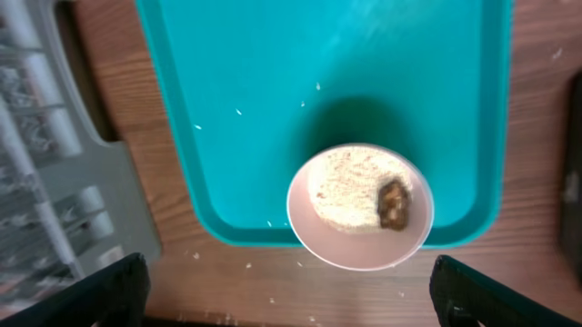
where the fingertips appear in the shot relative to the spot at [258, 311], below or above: above
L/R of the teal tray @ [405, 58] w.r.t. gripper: right
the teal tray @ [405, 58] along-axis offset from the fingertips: 0.192 meters
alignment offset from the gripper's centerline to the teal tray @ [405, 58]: 0.098 meters right / 0.048 meters up
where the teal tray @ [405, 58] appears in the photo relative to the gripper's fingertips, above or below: above
